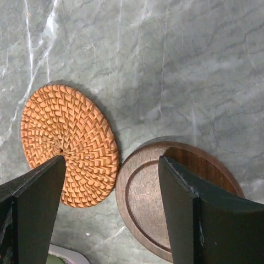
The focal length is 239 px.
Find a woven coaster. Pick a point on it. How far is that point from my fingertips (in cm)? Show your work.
Where the fingertips would meet: at (111, 161), depth: about 14.9 cm
Woven coaster: at (67, 143), depth: about 19.7 cm
Ahead = object depth - fingertip depth = 19.7 - 14.9 = 4.8 cm
Right of the fingertips: about -3.9 cm
Down from the fingertips: about -0.8 cm
Distance = sqrt(ahead^2 + right^2 + down^2) = sqrt(4.8^2 + (-3.9)^2 + (-0.8)^2) = 6.2 cm
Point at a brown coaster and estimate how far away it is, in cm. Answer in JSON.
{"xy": [139, 204], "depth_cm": 17.3}
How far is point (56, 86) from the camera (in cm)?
18.9
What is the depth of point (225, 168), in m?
0.14
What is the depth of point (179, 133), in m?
0.15
